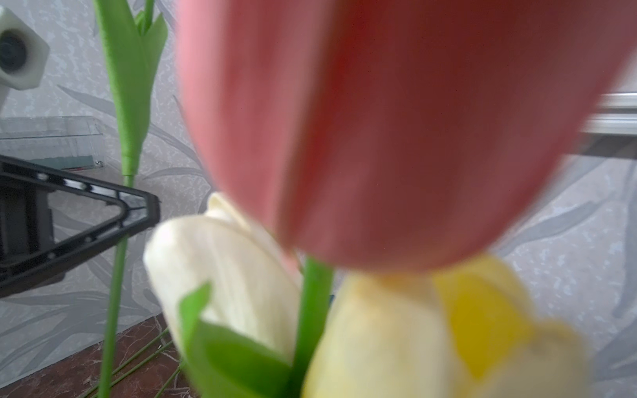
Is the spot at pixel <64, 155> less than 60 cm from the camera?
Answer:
yes
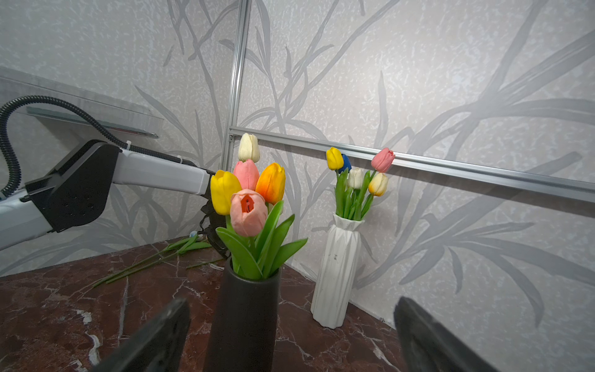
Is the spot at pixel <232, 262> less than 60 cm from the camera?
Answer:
yes
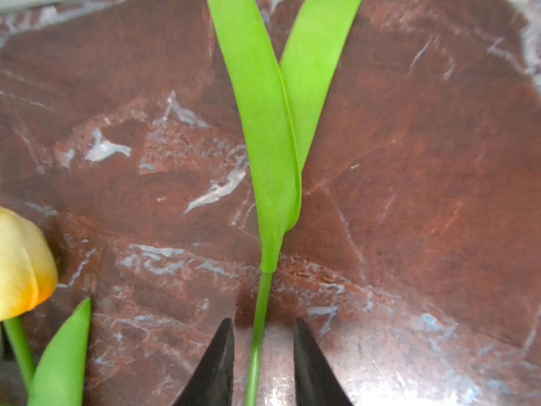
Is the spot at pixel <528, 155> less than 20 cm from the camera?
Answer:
yes
